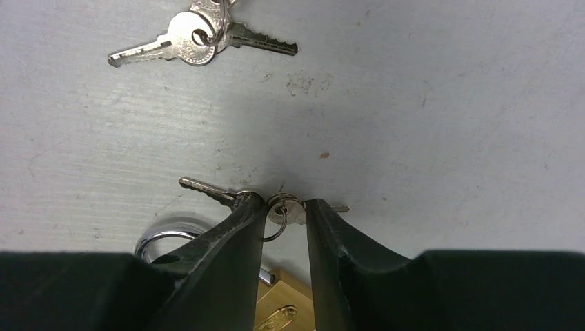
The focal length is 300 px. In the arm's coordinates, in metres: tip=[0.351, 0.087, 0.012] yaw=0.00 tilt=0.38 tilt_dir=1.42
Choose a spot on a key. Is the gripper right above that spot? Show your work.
Key: pixel (175, 45)
Going straight down, the gripper lands at: (284, 198)
Error right in the picture ≈ -0.042 m
Error up in the picture ≈ 0.073 m
Picture right, in the arm's axes = (cos(yaw), sin(yaw)) = (cos(0.00), sin(0.00)) = (1.000, 0.000)
Picture up, in the arm's axes = (-sin(yaw), cos(yaw)) = (0.000, 1.000)
Move = error right · picture right + error up · picture up = -0.042 · (1.000, 0.000) + 0.073 · (0.000, 1.000) = (-0.042, 0.073) m
New position = tip + move = (0.351, 0.087) + (-0.042, 0.073) = (0.309, 0.160) m
Length of the move = √((-0.042)² + 0.073²) = 0.084 m
Lined up (within 0.02 m)? 0.084 ≥ 0.02, so no
